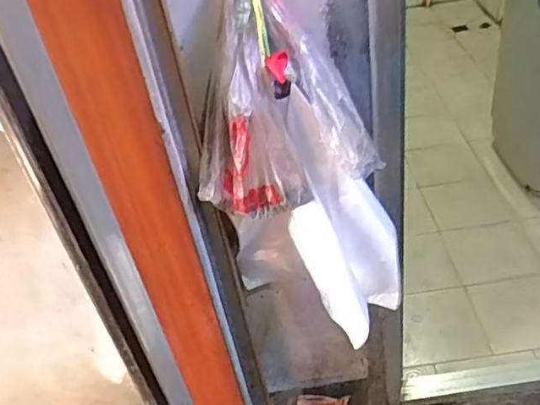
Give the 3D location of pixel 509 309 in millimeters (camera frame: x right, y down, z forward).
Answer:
(724, 321, 1668)

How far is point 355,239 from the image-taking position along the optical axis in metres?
0.964

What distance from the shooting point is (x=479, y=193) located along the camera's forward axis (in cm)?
213.2

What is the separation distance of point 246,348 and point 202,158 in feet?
1.520

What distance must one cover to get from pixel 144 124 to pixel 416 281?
1.239 meters

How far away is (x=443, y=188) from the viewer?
2186 mm

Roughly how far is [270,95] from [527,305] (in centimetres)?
122.1

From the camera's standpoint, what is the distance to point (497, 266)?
182.3 cm

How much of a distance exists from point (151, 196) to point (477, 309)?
1202mm

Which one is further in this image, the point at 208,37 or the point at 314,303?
the point at 314,303

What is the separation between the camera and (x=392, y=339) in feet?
4.348

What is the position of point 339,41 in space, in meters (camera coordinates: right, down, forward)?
(0.108, -0.241, 0.894)

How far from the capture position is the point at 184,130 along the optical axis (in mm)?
871

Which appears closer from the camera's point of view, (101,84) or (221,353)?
(101,84)

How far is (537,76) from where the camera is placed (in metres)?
1.896

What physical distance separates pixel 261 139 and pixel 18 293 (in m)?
0.612

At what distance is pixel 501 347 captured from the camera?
5.076ft

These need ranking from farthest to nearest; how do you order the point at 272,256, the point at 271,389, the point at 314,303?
the point at 271,389 → the point at 314,303 → the point at 272,256

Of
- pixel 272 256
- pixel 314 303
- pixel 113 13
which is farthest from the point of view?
pixel 314 303

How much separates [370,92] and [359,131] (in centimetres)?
13.3

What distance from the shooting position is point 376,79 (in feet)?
3.068

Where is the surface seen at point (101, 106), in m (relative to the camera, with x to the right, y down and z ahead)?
(-0.214, -0.120, 0.770)

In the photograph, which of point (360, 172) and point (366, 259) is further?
point (366, 259)
